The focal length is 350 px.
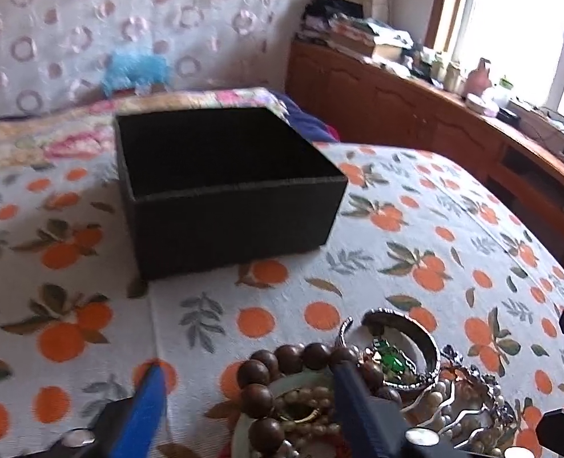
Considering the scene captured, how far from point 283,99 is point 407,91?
22.40 inches

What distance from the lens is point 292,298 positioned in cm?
20.2

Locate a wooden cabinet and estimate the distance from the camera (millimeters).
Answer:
[451, 132], 1304 millimeters

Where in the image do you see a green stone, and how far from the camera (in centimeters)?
[394,361], 17.0 centimeters

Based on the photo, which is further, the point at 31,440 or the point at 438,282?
the point at 438,282

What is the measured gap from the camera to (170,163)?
10.73 inches

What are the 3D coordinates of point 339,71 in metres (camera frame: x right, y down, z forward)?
(0.331, -0.890, 1.815)

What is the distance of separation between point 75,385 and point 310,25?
2.34 meters

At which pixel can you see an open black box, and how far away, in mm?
(229,212), 184 mm

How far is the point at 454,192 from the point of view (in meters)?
0.38

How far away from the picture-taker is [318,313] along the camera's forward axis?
197mm

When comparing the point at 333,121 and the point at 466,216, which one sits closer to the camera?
the point at 466,216

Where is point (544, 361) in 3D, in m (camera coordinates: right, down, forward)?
(0.207, 0.090, 0.201)

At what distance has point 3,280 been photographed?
16.5 cm

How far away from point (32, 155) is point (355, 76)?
5.038ft

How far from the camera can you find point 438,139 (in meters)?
1.37

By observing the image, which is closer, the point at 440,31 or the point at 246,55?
the point at 440,31

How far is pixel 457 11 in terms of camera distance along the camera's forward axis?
1557 mm

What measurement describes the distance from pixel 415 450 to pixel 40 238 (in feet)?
0.80

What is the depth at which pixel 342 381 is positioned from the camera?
0.10 meters

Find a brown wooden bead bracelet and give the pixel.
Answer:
(260, 398)
